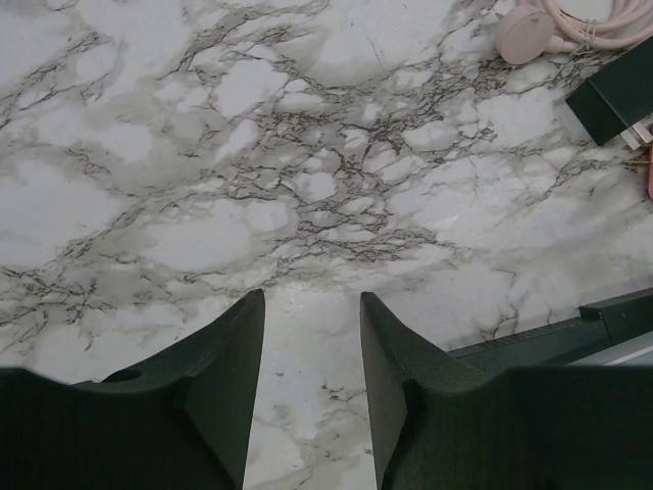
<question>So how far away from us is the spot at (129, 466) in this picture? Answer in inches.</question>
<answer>I'd estimate 2.2 inches.</answer>
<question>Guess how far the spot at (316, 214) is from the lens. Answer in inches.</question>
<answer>Maybe 11.7 inches.</answer>
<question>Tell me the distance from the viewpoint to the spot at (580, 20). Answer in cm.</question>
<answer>Around 28.6 centimetres.</answer>
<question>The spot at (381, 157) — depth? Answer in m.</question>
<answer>0.300 metres, roughly.</answer>
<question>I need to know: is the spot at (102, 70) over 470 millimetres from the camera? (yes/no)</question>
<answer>No</answer>
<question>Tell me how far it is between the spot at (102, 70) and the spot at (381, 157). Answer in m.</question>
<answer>Best guess: 0.233 metres.</answer>
